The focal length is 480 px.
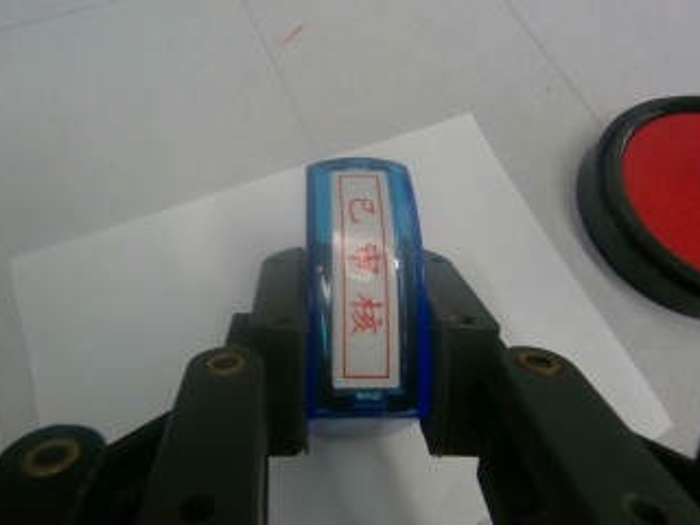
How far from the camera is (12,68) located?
0.153m

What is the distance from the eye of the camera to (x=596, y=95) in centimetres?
17.0

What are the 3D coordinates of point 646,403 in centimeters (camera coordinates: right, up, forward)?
(7.6, -3.6, 12.9)

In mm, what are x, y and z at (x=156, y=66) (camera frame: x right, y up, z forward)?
(-67, 68, 159)

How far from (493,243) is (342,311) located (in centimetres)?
7.4

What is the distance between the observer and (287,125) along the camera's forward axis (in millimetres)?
154

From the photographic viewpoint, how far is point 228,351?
0.071 metres

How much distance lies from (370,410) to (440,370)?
0.048ft

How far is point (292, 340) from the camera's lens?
74mm

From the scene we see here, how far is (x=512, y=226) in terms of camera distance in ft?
0.479

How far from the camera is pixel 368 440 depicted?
4.68 inches

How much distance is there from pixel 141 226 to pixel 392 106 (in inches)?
3.54

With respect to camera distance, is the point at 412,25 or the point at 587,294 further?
the point at 412,25

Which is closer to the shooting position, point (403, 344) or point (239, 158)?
point (403, 344)

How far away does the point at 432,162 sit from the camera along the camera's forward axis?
0.500 ft

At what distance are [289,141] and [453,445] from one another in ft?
0.348

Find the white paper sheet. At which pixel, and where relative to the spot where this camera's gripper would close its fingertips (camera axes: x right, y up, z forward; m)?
(132, 296), offset (-0.059, -0.003, 0.014)

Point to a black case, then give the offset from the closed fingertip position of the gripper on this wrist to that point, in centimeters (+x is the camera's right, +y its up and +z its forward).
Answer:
[694, 197], offset (9.7, 2.4, 2.9)
